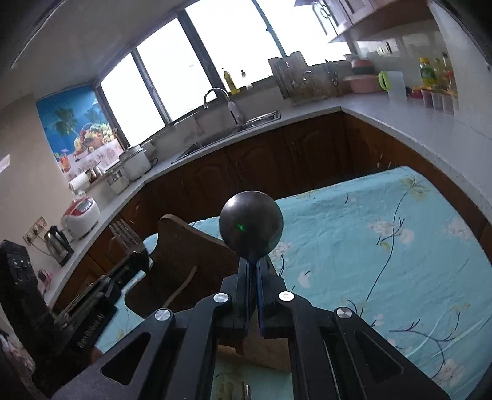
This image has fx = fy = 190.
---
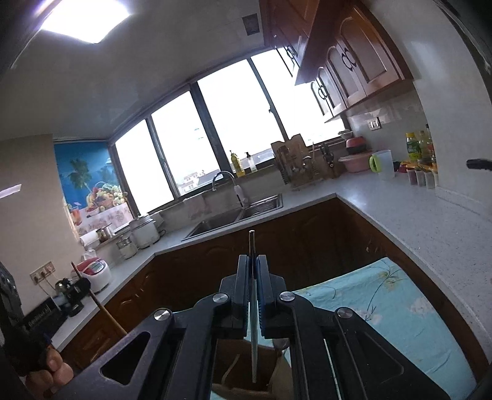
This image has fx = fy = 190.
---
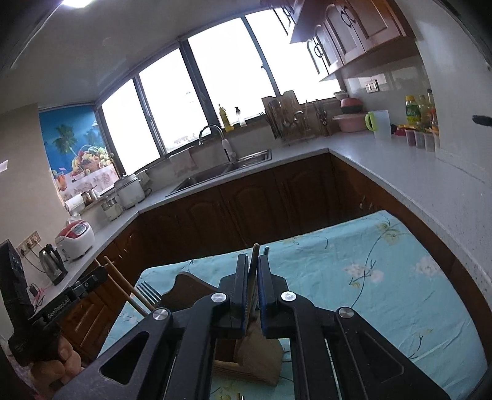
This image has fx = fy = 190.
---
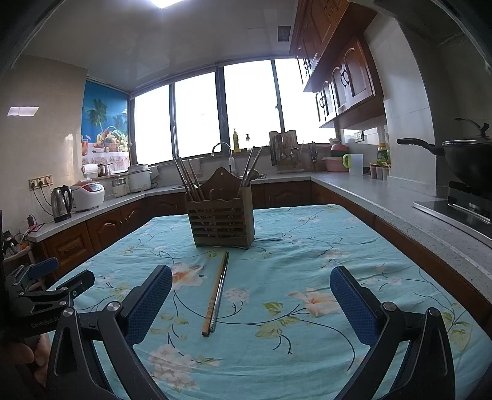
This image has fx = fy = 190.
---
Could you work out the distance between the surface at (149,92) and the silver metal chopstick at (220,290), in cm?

279.3

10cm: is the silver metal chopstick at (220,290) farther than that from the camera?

Yep.

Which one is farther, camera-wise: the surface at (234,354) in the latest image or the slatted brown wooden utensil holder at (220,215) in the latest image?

slatted brown wooden utensil holder at (220,215) in the latest image

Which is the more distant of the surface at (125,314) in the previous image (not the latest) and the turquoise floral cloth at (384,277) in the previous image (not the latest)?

surface at (125,314) in the previous image (not the latest)

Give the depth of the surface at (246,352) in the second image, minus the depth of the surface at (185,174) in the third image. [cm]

-147.4

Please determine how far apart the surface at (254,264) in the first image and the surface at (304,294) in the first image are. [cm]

17.0

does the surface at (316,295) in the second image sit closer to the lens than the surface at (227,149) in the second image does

Yep.

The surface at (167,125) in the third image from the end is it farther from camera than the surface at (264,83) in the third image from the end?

Yep.

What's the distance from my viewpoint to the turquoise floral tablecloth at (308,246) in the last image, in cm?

38.7

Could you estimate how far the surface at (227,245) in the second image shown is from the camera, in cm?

126.4

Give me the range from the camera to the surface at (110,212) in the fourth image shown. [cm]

109.8

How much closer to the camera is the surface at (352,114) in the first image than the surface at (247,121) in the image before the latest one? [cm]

80.5

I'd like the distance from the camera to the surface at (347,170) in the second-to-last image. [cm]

78.4

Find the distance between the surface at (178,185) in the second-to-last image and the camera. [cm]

153.9

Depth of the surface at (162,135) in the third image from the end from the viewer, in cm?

186.5

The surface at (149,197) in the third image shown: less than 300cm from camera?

Yep.

